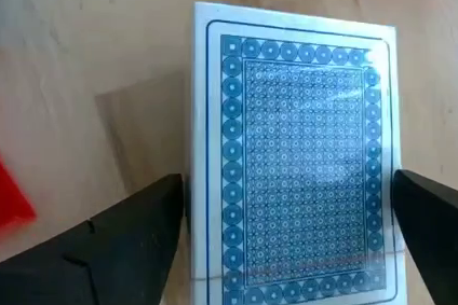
<question>How far back from the lens is the blue-backed card deck seen at (x=299, y=243)?
(a) 95 mm
(b) 58 mm</question>
<answer>a</answer>
